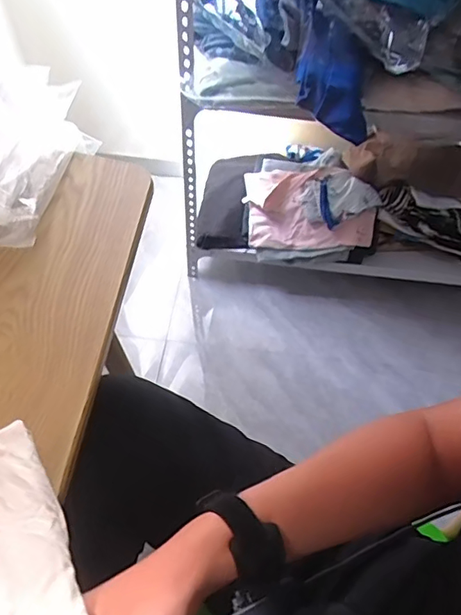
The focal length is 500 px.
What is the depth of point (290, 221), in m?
1.274
